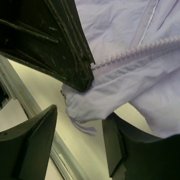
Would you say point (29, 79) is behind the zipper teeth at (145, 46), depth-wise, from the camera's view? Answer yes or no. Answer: yes
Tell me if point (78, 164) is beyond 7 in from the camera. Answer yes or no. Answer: yes
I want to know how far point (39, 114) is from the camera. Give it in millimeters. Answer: I'd estimate 111 mm.
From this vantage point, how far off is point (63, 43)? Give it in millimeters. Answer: The depth is 97 mm.
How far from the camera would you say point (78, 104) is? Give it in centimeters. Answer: The camera is 10.6 cm from point (78, 104).
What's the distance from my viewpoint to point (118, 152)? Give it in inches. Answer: I'd estimate 2.9 in.
